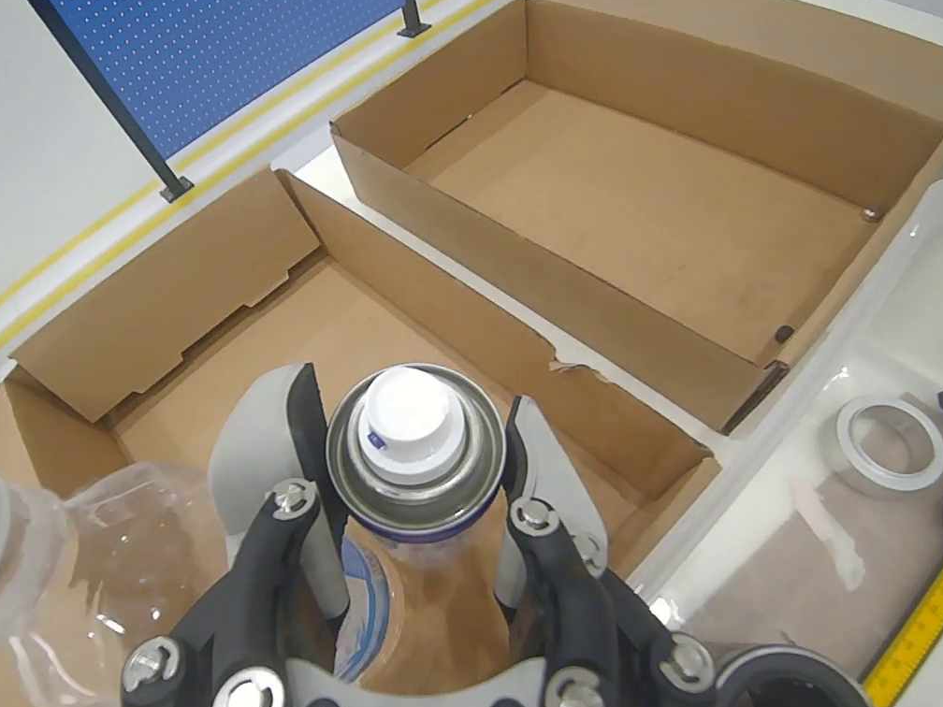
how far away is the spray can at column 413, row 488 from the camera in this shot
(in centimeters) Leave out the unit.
10.5

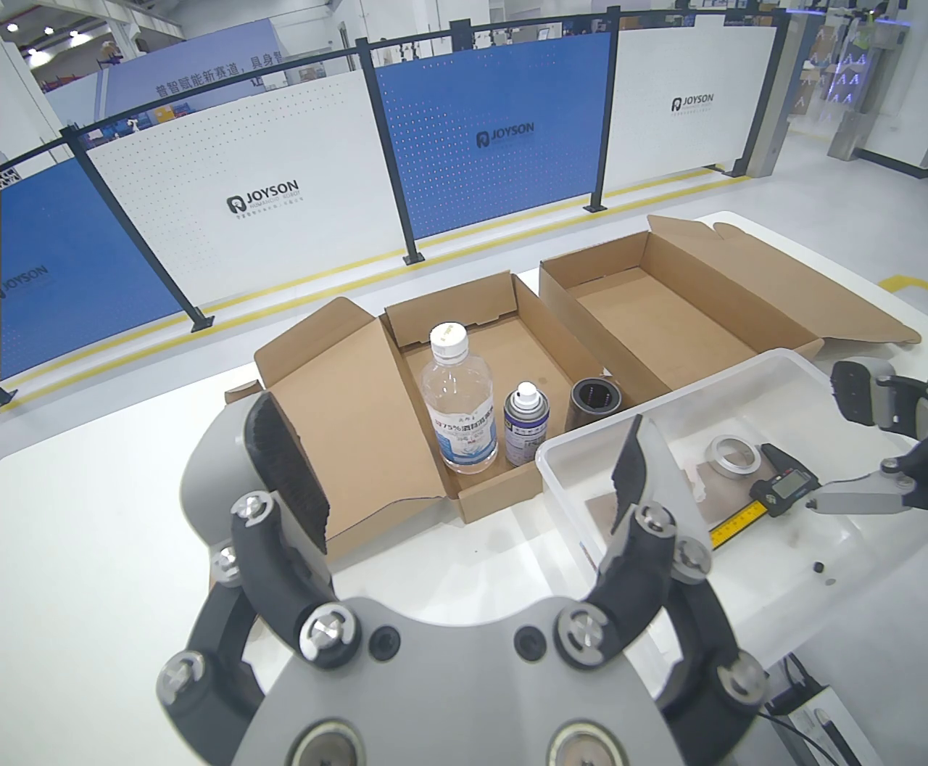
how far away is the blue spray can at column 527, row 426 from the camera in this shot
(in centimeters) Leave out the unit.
33.5

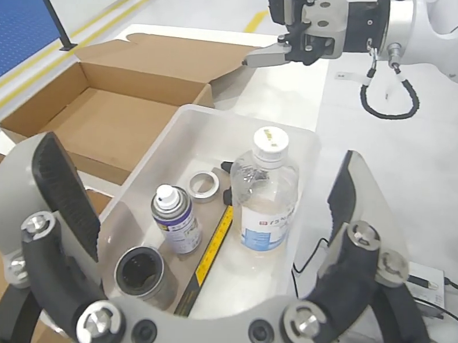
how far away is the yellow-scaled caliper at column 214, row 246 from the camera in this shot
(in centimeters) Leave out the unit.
34.4

